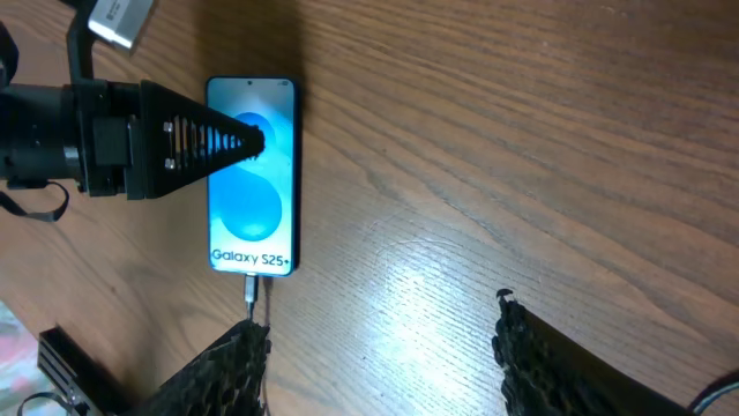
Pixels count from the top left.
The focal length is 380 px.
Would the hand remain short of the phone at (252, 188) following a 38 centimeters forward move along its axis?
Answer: no
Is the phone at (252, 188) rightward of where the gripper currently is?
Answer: no
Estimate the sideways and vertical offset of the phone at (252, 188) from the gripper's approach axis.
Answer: 9.2 centimeters to the left and 4.1 centimeters down
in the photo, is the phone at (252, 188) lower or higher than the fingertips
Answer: higher
